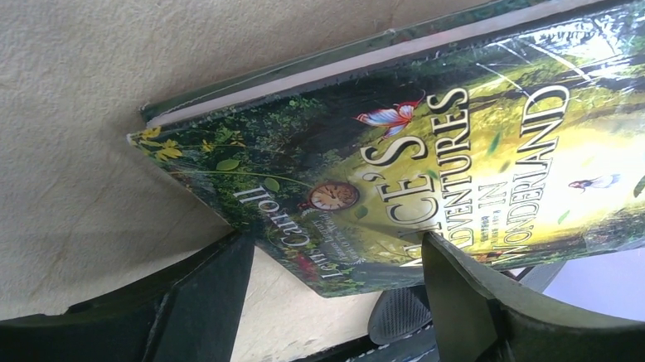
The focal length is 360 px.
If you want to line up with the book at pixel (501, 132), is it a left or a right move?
Right.
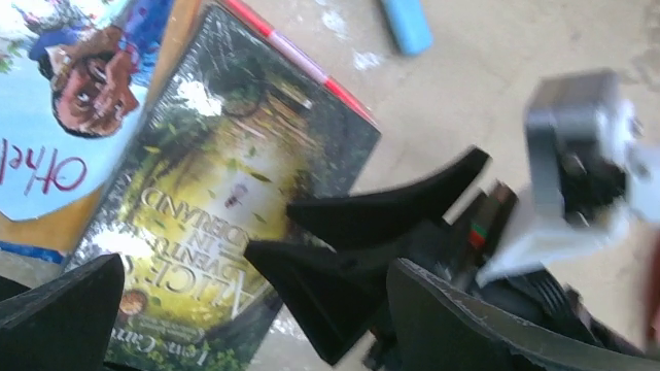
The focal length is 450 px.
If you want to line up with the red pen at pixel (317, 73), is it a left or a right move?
Right.
